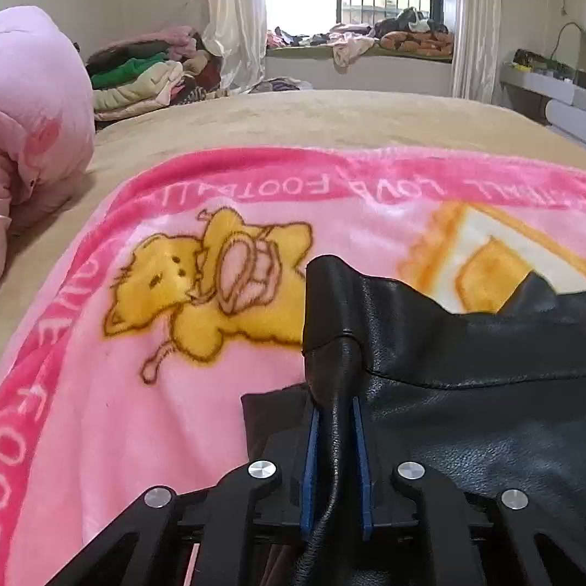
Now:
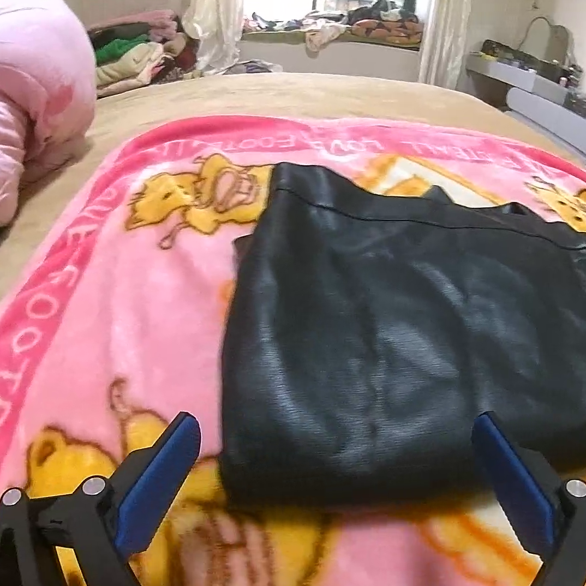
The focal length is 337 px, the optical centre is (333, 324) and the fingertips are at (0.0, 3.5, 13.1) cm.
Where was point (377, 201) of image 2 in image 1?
[472, 342]
